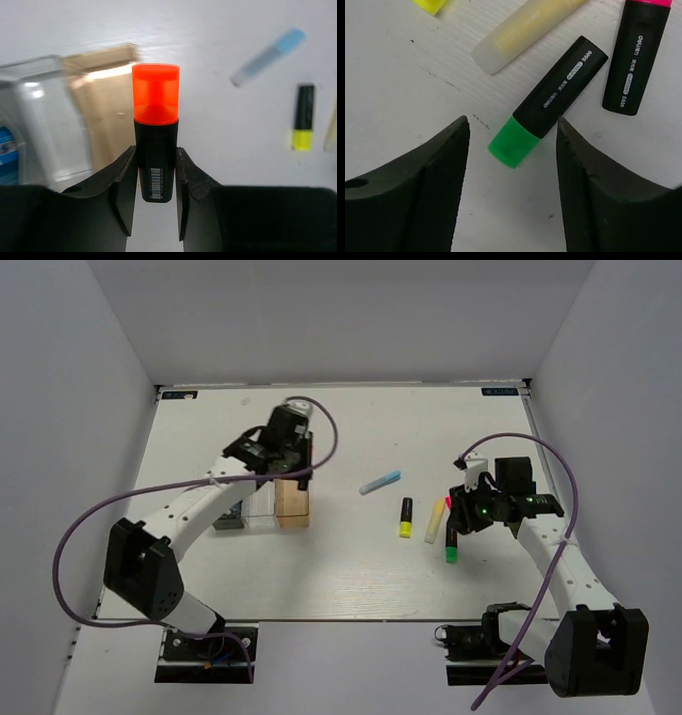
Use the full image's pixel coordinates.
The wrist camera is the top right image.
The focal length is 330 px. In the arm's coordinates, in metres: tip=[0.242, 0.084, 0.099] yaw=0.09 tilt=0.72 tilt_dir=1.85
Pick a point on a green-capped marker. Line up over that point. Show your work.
Green-capped marker: at (550, 101)
Spot straight below the gripper: (535, 91)
Gap right in the image ≈ 0.011 m
Gap up in the image ≈ -0.006 m
Image right, in the arm's axes = (cos(yaw), sin(yaw)) = (cos(0.09), sin(0.09)) = (0.996, 0.090)
Image up, in the arm's axes = (-sin(yaw), cos(yaw)) = (-0.090, 0.996)
Move = gap right × image right + gap up × image up = 0.011 × (0.996, 0.090) + (-0.006) × (-0.090, 0.996) = (0.011, -0.005) m
Target = tip + move = (0.242, 0.084) + (0.011, -0.005) = (0.253, 0.079) m
Distance to move = √(0.011² + (-0.005)²) = 0.012 m
Lined up before moving (within 0.02 m)? 0.012 < 0.02, so yes
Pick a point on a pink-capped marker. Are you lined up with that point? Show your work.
Pink-capped marker: at (642, 29)
Spot straight below the gripper: (535, 91)
Gap right in the image ≈ 0.067 m
Gap up in the image ≈ 0.042 m
Image right, in the arm's axes = (cos(yaw), sin(yaw)) = (cos(0.09), sin(0.09)) = (0.996, 0.090)
Image up, in the arm's axes = (-sin(yaw), cos(yaw)) = (-0.090, 0.996)
Move = gap right × image right + gap up × image up = 0.067 × (0.996, 0.090) + 0.042 × (-0.090, 0.996) = (0.063, 0.048) m
Target = tip + move = (0.242, 0.084) + (0.063, 0.048) = (0.305, 0.132) m
Distance to move = √(0.063² + 0.048²) = 0.079 m
Lined up (within 0.02 m)? 0.079 ≥ 0.02, so no
